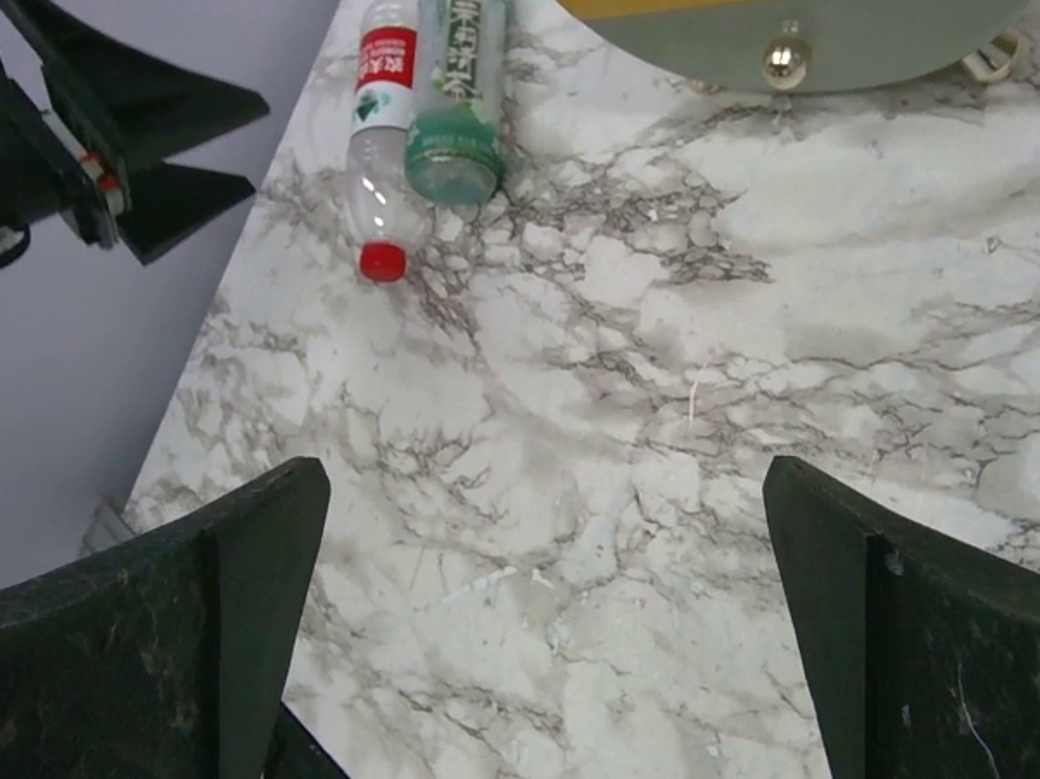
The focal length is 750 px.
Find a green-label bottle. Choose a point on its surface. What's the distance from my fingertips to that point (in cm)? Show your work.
Where the fingertips would meet: at (541, 469), depth ~ 14.9 cm
Green-label bottle: at (455, 154), depth ~ 48.8 cm
Ahead = object depth - fingertip depth = 48.8 - 14.9 = 33.9 cm
Right of the fingertips ~ -7.2 cm
Down from the fingertips ~ -16.3 cm
Distance = sqrt(ahead**2 + right**2 + down**2) = sqrt(33.9**2 + (-7.2)**2 + (-16.3)**2) = 38.3 cm
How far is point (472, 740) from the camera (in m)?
0.427
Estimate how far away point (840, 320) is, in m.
0.368
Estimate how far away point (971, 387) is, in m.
0.326
